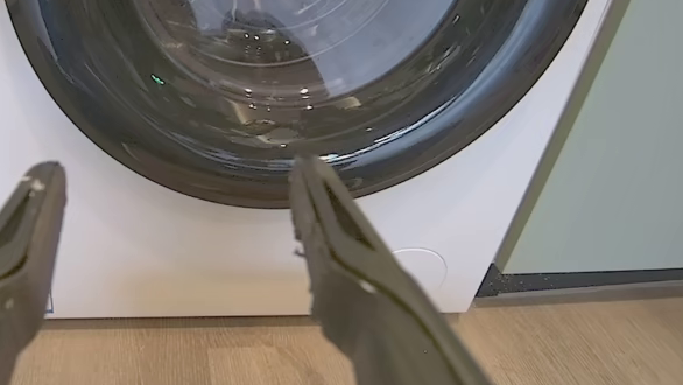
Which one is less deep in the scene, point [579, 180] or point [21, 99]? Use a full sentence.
Comparing how far point [579, 180] and point [21, 99] are from the camera, the nearer is point [21, 99].
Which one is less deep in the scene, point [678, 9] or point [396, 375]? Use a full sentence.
Comparing how far point [678, 9] and point [396, 375] are from the camera, the nearer is point [396, 375].
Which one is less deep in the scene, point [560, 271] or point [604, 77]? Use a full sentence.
Comparing how far point [560, 271] and point [604, 77] are from the camera, the nearer is point [604, 77].
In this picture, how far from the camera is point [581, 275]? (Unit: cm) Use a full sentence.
The z-distance from the camera to point [581, 275] is 86.5 centimetres.
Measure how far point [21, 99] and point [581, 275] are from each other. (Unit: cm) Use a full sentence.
The estimated distance from point [581, 275] to point [21, 99] is 73.6 centimetres.
